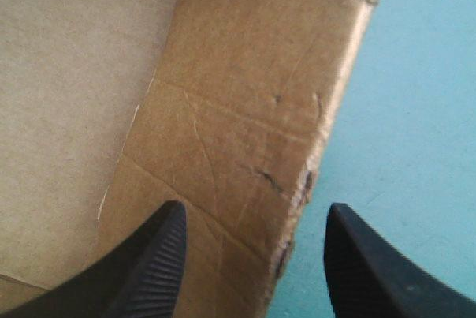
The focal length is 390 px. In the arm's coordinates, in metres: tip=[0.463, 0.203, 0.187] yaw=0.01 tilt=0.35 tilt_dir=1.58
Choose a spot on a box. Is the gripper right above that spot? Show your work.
Box: pixel (123, 122)
Going straight down, the gripper lands at: (255, 230)
Gap right in the picture ≈ -0.072 m
Gap up in the picture ≈ 0.033 m
Picture right, in the arm's axes = (cos(yaw), sin(yaw)) = (cos(0.01), sin(0.01)) = (1.000, 0.010)
Picture up, in the arm's axes = (-sin(yaw), cos(yaw)) = (-0.010, 1.000)
Move = gap right × picture right + gap up × picture up = -0.072 × (1.000, 0.010) + 0.033 × (-0.010, 1.000) = (-0.072, 0.032) m
New position = tip + move = (0.463, 0.203) + (-0.072, 0.032) = (0.391, 0.235) m
Distance to move = √((-0.072)² + 0.032²) = 0.079 m
Lined up (within 0.02 m)? 0.079 ≥ 0.02, so no
